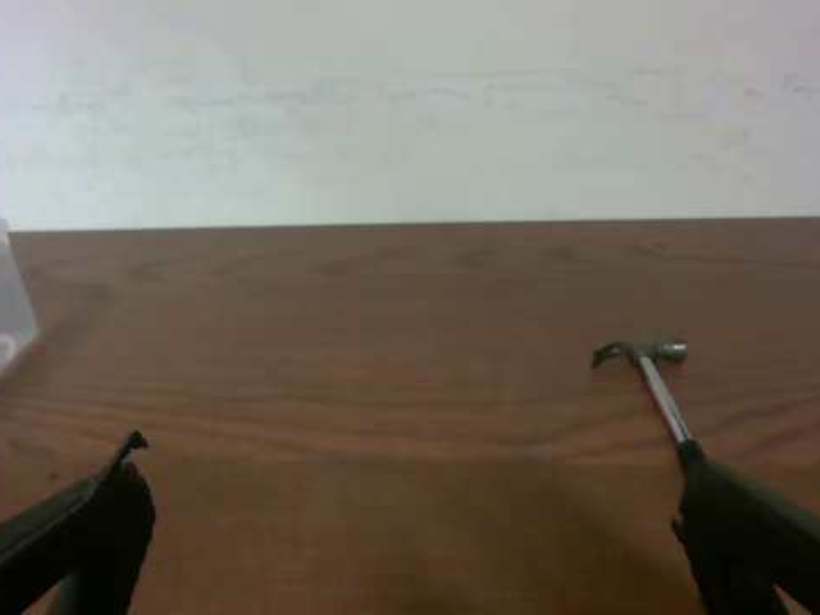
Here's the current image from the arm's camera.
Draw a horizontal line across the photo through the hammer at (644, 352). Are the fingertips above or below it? Below
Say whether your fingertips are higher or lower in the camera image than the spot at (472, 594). Higher
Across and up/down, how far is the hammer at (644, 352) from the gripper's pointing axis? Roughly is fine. Right: 164 millimetres; down: 122 millimetres
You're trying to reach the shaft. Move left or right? Right
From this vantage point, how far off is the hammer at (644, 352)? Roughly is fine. 391 millimetres
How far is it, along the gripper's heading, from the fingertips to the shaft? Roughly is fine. 236 millimetres
